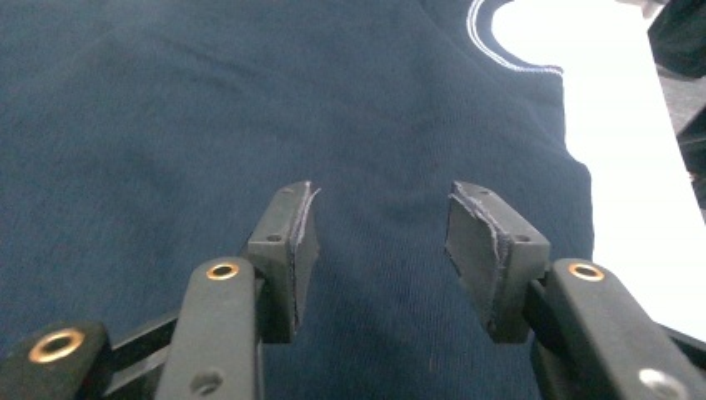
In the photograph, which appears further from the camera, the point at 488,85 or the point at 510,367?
the point at 488,85

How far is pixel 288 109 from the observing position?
228mm

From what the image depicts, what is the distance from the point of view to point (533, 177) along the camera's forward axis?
19.3cm

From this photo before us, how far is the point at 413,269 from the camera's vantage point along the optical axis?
0.161 metres

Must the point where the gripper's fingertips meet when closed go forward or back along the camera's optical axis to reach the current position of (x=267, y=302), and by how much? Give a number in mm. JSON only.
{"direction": "back", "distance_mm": 39}

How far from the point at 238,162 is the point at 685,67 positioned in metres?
2.244

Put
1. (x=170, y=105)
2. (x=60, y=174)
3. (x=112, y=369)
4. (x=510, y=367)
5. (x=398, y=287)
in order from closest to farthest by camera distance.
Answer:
1. (x=112, y=369)
2. (x=510, y=367)
3. (x=398, y=287)
4. (x=60, y=174)
5. (x=170, y=105)

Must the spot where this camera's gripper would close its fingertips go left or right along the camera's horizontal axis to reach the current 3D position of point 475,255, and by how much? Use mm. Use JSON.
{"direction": "right", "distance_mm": 21}

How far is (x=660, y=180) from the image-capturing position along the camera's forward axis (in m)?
0.214

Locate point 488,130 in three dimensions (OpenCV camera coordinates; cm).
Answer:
(8.3, -4.2, 22.1)

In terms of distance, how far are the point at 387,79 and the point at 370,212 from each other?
0.406 feet

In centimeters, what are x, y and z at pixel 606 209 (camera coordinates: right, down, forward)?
(13.9, 0.5, 19.6)

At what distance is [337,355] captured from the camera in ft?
0.444

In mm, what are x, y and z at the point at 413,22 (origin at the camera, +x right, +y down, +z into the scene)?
(54, -155, 315)

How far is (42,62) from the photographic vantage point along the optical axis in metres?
0.235

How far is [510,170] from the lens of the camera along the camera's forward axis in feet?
0.652

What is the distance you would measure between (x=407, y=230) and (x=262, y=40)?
199 millimetres

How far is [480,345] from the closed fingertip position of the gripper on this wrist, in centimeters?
6.6

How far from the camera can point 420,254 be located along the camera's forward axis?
6.54 inches

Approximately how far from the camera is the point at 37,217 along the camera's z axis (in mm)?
162

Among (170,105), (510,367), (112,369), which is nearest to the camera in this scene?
(112,369)

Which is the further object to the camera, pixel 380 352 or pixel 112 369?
pixel 380 352

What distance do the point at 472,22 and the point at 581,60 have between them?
0.099m

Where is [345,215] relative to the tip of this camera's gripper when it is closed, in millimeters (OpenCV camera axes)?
(-12, 1, 65)

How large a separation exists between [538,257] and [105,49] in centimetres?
29.9

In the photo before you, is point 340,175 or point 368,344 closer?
point 368,344

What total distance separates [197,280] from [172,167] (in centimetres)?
14.2
